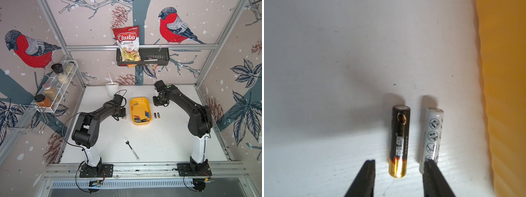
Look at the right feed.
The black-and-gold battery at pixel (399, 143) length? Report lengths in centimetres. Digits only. 5
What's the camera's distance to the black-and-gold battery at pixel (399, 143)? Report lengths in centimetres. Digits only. 12
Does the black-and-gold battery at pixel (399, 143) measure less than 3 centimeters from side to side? yep
